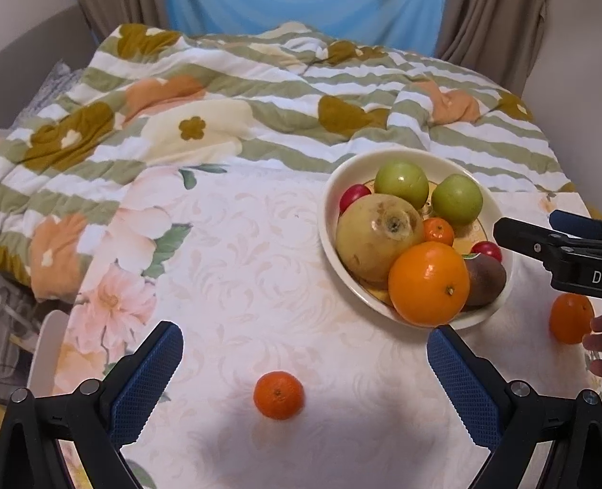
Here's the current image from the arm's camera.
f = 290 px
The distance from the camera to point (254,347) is 9 in.
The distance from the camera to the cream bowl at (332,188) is 11 in.
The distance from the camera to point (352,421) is 8 in.
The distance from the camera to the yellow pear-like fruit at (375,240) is 8 in.
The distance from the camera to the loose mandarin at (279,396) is 7 in.
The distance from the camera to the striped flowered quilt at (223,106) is 25 in.
